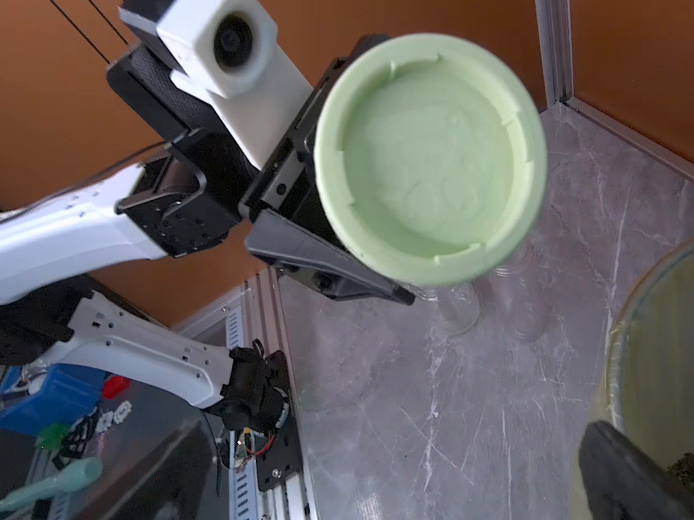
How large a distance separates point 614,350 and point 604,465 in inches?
7.06

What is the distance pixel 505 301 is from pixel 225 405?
1.383 ft

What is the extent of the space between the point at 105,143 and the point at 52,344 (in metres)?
0.341

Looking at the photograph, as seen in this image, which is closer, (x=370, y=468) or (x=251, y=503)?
(x=370, y=468)

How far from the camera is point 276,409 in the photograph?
63.8 centimetres

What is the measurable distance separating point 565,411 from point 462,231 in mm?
449

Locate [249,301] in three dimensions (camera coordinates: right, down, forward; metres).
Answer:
(-0.202, 0.077, 0.861)

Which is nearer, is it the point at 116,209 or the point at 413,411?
the point at 116,209

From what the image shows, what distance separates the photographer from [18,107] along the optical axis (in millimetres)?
594

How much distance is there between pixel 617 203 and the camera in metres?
0.562

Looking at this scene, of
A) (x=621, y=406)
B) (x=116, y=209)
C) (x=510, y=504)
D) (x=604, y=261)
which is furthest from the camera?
(x=604, y=261)

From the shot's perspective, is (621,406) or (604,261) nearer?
(621,406)

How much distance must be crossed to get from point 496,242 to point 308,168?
0.378 ft

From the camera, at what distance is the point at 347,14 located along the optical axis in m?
0.595

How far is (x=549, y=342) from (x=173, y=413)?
0.670 m

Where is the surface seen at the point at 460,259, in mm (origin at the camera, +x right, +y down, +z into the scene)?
(36, 0, 118)

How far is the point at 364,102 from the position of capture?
0.402 feet

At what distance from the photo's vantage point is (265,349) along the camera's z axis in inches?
29.96

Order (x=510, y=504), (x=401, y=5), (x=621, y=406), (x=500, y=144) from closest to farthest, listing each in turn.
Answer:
(x=500, y=144), (x=621, y=406), (x=510, y=504), (x=401, y=5)

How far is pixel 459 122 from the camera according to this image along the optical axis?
4.89 inches

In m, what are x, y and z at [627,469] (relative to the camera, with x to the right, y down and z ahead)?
(0.056, 0.039, 0.074)

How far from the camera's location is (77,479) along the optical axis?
29.11 inches

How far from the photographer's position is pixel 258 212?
0.202 meters
